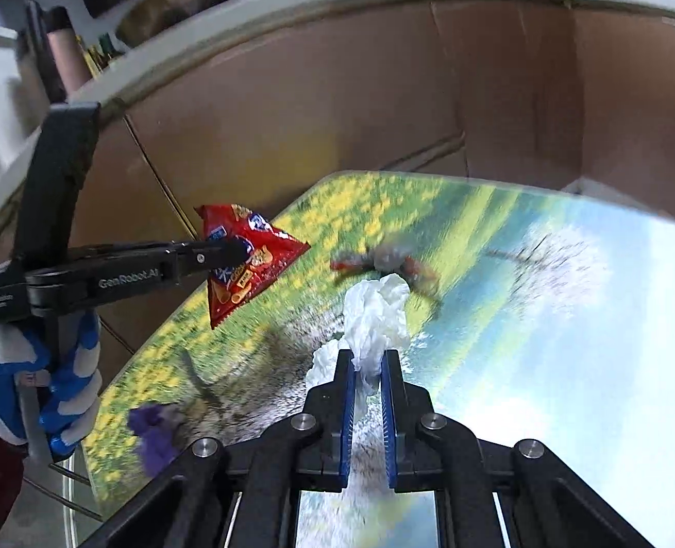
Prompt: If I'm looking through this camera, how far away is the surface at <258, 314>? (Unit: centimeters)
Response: Roughly 33.6 cm.

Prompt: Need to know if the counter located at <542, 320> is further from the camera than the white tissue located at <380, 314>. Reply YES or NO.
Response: YES.

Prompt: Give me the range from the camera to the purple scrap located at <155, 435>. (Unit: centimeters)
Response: Roughly 21.6 cm.

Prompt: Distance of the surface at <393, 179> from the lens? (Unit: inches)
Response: Roughly 18.0 in.

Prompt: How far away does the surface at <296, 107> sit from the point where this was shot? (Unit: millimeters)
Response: Roughly 466 mm.

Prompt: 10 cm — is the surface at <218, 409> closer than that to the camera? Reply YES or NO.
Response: NO.

